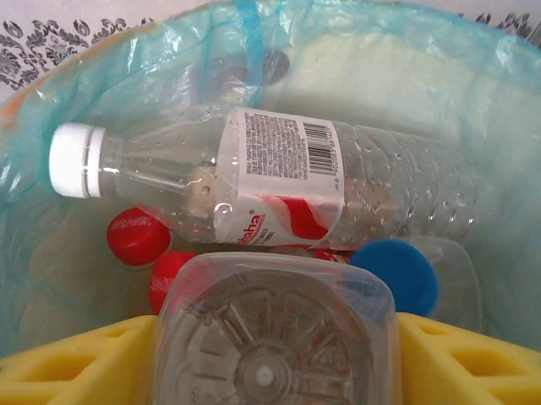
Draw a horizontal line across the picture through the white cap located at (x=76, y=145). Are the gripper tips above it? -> no
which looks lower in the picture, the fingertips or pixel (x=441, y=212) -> the fingertips
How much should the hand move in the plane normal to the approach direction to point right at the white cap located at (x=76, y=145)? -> 8.0 cm to the left / 3.6 cm up
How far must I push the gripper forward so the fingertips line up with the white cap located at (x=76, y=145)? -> 6.4 cm
